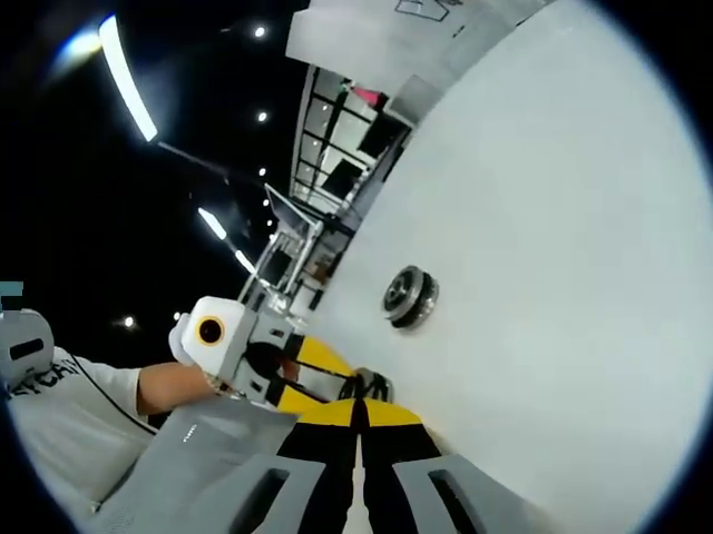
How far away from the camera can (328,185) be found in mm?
2586

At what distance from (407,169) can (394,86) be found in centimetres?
199.3

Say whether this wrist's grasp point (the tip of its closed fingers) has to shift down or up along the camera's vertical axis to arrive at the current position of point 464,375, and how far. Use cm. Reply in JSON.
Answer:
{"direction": "up", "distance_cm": 1.9}

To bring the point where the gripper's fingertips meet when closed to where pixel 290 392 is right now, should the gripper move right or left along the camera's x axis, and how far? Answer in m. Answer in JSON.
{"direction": "left", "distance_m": 0.056}

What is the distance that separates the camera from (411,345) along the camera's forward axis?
149 mm

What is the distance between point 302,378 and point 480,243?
13.79 inches

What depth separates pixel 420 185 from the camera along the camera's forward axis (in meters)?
0.335

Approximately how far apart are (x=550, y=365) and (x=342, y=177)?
2.870 metres

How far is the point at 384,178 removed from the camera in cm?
205.5

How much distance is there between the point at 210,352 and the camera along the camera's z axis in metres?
0.155

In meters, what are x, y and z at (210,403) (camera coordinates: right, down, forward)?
(-0.236, 0.190, 0.282)

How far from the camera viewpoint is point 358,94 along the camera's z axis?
183.1 centimetres

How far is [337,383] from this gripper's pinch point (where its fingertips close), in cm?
11.4

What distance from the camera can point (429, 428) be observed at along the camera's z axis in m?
0.094

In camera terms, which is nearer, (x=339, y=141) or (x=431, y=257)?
(x=431, y=257)

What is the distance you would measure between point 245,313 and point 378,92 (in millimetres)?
2521

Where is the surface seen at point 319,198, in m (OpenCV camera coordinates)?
(-0.903, -1.896, 4.993)

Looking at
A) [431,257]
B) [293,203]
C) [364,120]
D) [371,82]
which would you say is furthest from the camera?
[364,120]

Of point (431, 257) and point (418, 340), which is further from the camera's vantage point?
point (431, 257)

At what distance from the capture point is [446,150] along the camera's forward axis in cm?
30.4

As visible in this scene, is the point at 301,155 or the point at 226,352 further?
the point at 301,155

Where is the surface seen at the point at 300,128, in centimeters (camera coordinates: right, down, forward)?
(-100.8, -263.5, 329.6)

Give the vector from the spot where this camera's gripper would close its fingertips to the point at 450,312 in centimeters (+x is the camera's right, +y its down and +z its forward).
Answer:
(4.9, -4.5, 0.5)

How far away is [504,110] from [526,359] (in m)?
0.273

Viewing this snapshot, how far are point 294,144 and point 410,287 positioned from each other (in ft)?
14.722

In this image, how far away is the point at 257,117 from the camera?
2526mm

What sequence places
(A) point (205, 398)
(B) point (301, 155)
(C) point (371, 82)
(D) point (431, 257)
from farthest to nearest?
(B) point (301, 155)
(C) point (371, 82)
(A) point (205, 398)
(D) point (431, 257)
